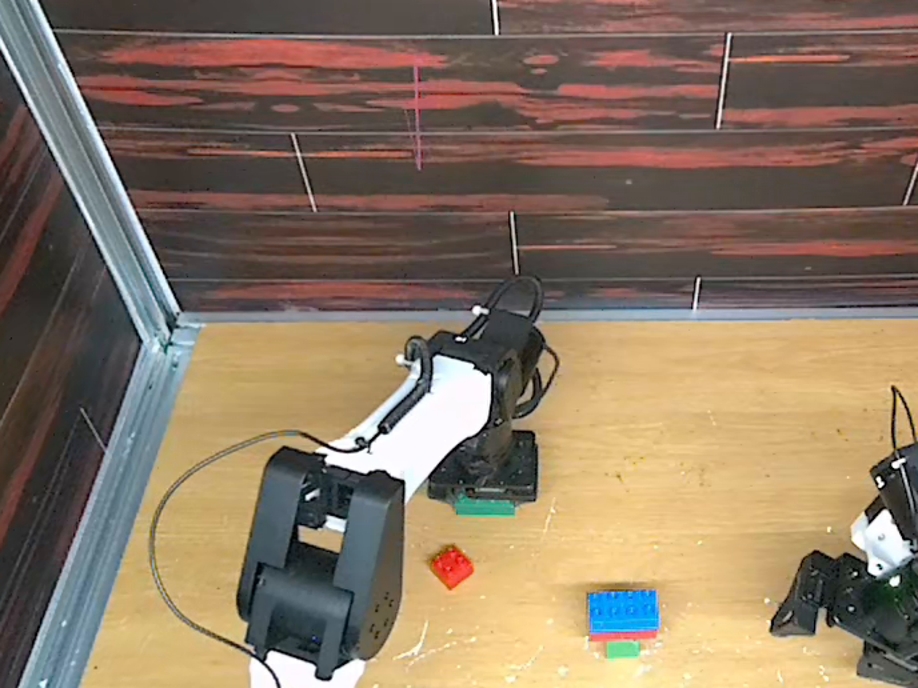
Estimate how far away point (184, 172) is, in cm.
107.7
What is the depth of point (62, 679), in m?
0.952
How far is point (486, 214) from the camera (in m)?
1.126
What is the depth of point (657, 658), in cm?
94.2
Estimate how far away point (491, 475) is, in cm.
93.9
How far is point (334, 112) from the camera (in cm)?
101.4
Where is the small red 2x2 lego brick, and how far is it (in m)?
(447, 563), 0.985 m
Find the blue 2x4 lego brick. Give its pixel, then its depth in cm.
(611, 611), 89.0 cm
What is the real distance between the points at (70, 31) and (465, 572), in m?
0.660
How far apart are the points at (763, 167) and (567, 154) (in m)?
0.218
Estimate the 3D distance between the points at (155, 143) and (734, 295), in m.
0.695
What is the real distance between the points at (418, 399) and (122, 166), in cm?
59.1
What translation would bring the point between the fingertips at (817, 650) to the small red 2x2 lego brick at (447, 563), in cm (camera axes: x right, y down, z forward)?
-34.0, -5.4, 13.5
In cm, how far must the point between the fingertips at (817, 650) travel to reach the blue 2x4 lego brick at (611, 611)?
18.3
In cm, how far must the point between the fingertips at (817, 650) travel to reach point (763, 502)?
23.9
